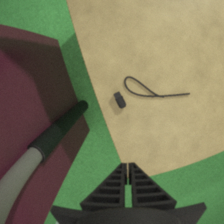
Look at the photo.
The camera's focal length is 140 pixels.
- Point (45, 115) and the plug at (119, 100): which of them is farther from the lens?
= point (45, 115)
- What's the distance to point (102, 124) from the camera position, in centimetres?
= 112.1
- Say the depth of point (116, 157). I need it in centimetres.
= 121.5
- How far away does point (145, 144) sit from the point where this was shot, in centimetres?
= 41.6
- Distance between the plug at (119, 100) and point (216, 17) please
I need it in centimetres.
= 40.7
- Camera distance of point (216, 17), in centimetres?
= 25.8
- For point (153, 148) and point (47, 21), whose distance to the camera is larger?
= point (47, 21)
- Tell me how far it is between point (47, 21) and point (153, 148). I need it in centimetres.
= 119.4
